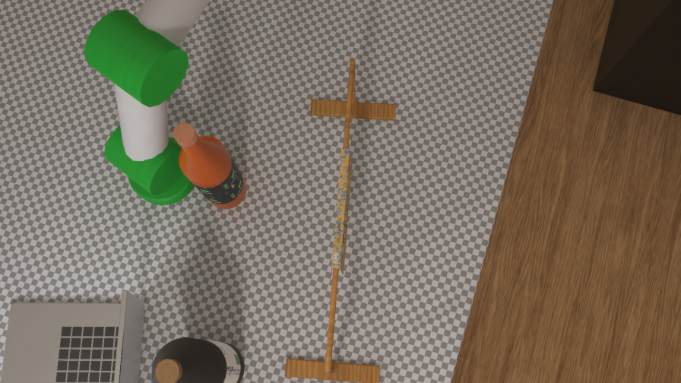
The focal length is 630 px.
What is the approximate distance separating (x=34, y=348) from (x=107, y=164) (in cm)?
34.7

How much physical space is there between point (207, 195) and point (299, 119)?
0.244 m

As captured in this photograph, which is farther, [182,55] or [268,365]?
[268,365]

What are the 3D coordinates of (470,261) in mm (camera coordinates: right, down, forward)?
(231, 125, 1126)

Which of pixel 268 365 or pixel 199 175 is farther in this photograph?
pixel 268 365

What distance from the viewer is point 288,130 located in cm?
119.8

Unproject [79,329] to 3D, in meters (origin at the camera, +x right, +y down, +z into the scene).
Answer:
(-0.452, 0.239, 1.099)

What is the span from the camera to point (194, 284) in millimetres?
1127

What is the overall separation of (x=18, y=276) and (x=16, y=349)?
0.424 ft

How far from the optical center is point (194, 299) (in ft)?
3.676

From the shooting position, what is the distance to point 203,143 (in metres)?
0.930

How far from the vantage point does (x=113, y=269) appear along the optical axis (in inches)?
44.79

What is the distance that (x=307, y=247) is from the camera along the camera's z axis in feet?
3.739

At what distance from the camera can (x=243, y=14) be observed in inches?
49.71

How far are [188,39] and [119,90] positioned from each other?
1.281 feet

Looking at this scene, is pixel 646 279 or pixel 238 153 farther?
pixel 646 279

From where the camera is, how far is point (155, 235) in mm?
1152
